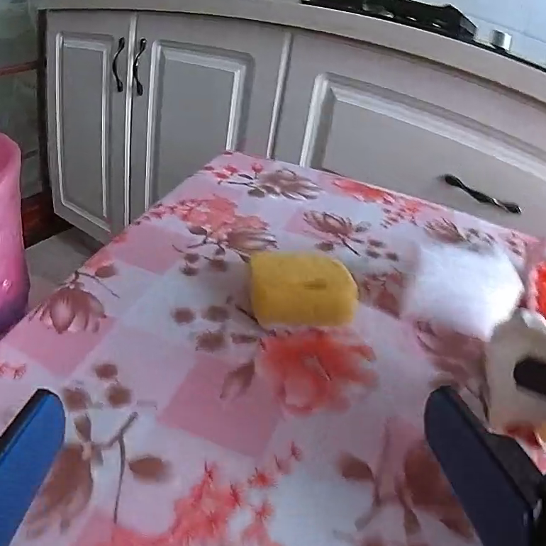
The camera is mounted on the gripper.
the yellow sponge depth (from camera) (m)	0.263
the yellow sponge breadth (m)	0.067
